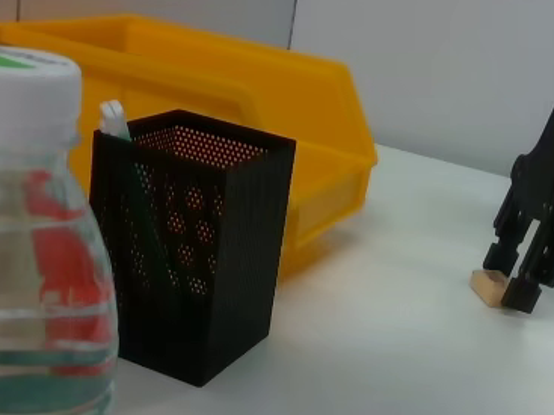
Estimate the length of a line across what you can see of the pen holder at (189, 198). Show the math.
True size: about 13.3 cm
Edge pixels: (163, 373), (198, 116)
Size in pixels = sqrt((198 - 163)^2 + (373 - 116)^2) = 259 px
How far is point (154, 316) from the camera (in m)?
0.433
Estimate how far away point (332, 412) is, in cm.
42.9
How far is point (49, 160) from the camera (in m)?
0.224
